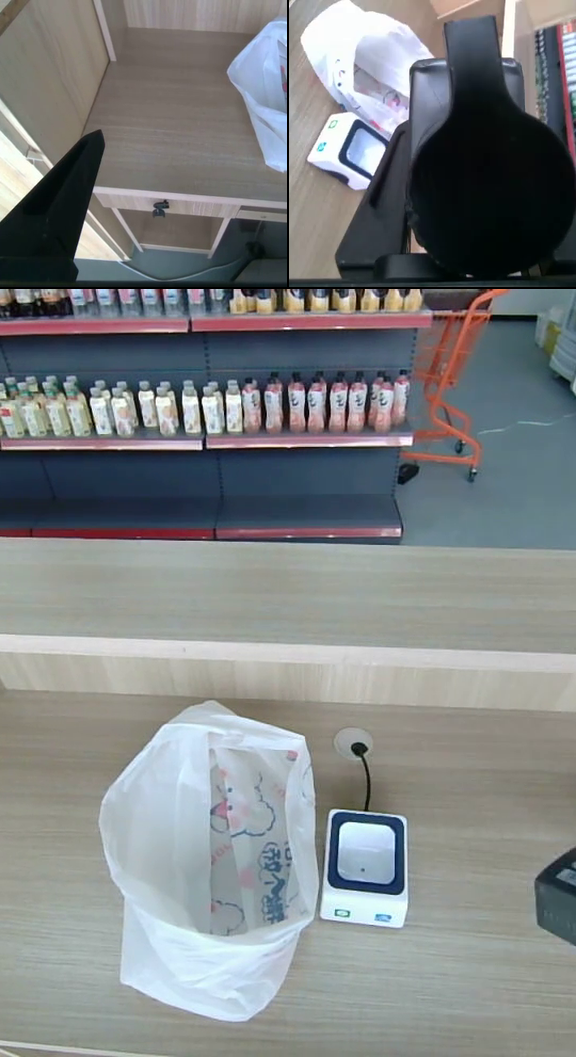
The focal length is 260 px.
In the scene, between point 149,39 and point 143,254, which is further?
point 143,254

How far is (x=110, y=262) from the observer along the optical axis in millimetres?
1027

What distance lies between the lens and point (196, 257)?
993 mm

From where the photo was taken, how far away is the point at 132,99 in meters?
0.561

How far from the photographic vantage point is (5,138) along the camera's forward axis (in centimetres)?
33.9

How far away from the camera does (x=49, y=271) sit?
0.074 metres

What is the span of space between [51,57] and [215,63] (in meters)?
0.364

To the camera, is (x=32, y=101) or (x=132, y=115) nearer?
(x=32, y=101)

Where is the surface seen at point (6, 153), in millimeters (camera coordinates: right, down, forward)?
(-174, 13, 369)

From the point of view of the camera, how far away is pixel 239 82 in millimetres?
482

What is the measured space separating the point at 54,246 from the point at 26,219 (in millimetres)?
12

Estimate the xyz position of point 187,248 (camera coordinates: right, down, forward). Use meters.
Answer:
(0.155, 0.371, 0.924)

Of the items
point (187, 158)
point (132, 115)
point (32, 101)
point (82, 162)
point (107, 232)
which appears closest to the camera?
point (82, 162)

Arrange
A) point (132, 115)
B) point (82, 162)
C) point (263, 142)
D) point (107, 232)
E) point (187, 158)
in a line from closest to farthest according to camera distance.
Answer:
point (82, 162), point (263, 142), point (187, 158), point (132, 115), point (107, 232)

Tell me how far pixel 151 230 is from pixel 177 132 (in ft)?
1.869

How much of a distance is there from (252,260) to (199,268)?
201 mm

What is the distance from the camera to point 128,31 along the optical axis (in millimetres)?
697

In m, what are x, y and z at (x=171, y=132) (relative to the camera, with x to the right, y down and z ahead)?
(0.053, -0.020, 0.502)

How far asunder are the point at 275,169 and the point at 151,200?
223 millimetres

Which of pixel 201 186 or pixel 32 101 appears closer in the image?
pixel 32 101

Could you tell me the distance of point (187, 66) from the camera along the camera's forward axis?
60.6 cm

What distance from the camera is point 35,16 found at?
35.6cm

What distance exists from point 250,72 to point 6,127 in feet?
1.382
